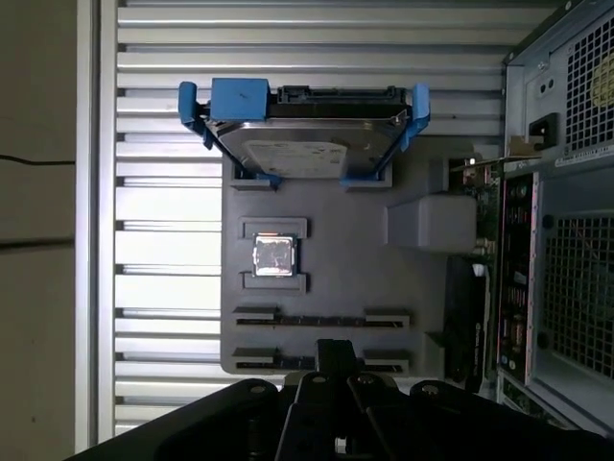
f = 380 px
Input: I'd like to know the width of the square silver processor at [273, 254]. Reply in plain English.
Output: Somewhere near 35 millimeters.
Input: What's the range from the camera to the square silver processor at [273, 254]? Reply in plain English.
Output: 316 millimeters, roughly.
